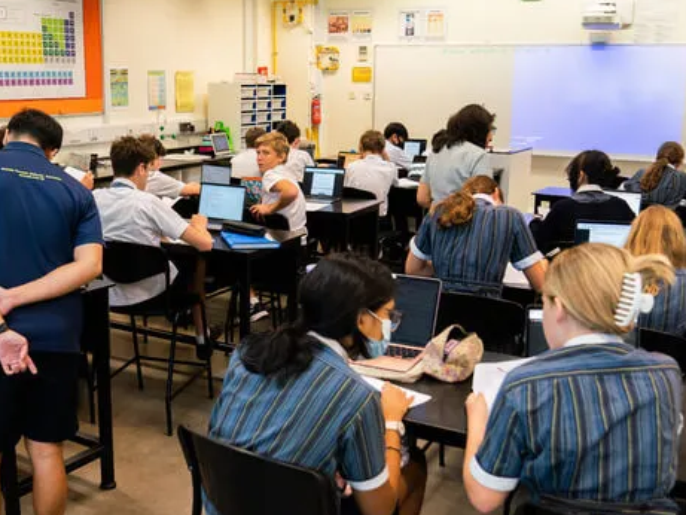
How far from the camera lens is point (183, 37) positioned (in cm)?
857

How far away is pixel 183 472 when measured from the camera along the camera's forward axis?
3.38 meters

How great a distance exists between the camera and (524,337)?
2986 millimetres

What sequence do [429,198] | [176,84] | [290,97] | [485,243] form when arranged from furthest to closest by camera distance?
[290,97] > [176,84] > [429,198] > [485,243]

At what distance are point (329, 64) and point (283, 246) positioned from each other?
594 cm

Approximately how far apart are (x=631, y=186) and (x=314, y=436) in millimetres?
4986

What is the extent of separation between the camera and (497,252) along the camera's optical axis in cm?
337

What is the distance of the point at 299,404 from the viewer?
171 centimetres

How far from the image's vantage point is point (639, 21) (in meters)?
8.53

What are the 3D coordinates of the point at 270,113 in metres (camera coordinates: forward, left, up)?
(9.49, 0.82, 1.60)

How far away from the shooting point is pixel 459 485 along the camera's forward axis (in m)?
3.38

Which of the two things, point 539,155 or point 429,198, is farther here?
point 539,155

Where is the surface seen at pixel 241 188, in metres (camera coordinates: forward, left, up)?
(4.79, 0.57, 0.39)

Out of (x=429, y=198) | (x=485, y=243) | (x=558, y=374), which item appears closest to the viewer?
(x=558, y=374)

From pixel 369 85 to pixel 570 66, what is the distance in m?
2.20

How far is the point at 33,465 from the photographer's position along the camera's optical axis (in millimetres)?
2509

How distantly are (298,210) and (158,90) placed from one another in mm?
3797

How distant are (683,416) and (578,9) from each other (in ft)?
24.1

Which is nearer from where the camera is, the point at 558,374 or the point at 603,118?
the point at 558,374

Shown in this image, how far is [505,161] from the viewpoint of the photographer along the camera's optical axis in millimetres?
7427

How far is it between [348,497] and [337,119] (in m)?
8.37

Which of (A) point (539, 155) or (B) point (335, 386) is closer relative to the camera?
(B) point (335, 386)

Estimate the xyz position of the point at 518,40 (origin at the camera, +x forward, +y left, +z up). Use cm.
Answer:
(903, -181, 224)
